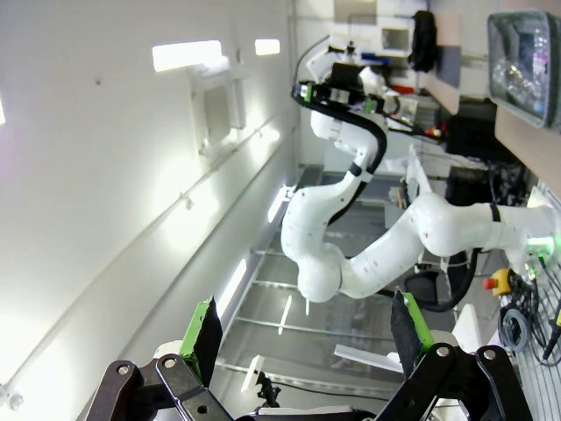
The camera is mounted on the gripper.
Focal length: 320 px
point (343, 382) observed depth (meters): 2.9
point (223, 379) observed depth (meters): 2.8
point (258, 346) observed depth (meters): 3.3
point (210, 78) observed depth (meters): 2.5
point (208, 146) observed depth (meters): 2.6
